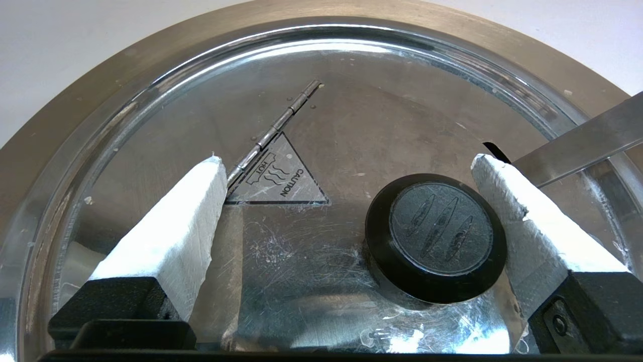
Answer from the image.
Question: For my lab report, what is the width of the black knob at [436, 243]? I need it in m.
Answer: About 0.042m

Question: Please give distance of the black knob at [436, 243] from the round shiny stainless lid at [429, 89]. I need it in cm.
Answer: About 9.3cm

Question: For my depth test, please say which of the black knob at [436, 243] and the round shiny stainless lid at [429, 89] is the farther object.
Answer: The round shiny stainless lid

